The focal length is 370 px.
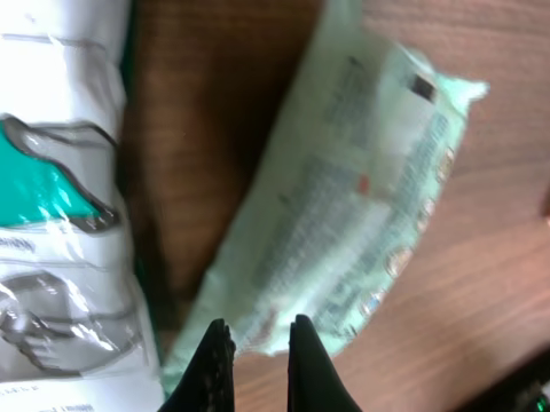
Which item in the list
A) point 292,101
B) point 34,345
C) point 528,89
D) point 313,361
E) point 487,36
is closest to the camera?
point 313,361

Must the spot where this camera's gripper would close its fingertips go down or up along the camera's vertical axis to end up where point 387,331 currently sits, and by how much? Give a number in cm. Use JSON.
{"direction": "down", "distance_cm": 4.0}

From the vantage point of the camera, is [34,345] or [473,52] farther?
[473,52]

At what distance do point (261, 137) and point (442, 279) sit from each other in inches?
6.44

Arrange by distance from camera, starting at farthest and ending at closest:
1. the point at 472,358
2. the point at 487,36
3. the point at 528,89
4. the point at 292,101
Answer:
the point at 472,358, the point at 528,89, the point at 487,36, the point at 292,101

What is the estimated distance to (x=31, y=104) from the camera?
0.227ft

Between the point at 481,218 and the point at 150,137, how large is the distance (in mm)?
192

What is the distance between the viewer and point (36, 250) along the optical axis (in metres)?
0.081

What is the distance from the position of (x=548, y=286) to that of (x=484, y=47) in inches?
11.04

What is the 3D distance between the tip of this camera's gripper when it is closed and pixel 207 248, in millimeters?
42

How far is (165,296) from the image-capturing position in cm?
12.5

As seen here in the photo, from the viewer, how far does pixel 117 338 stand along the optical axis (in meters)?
0.099

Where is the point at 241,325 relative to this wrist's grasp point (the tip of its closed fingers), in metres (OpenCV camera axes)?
(-0.009, 0.005, 0.027)

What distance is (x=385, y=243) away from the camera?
0.130 meters

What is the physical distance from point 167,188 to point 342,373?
16.1cm

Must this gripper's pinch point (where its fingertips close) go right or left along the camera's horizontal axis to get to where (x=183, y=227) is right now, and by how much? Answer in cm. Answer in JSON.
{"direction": "left", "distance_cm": 2.7}

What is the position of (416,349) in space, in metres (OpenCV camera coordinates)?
(0.095, 0.097, 0.250)

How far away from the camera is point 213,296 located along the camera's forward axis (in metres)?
0.125

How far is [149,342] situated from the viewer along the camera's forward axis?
106 millimetres

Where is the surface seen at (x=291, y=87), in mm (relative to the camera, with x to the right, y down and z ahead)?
(5, -36, 114)

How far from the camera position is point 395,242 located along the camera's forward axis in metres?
0.132

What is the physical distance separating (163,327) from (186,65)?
0.088 m

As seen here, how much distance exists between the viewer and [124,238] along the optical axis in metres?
0.090

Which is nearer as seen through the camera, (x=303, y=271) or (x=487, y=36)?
(x=303, y=271)

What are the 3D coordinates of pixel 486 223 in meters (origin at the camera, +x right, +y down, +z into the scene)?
(0.125, 0.011, 0.219)

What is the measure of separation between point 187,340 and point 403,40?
0.128 m
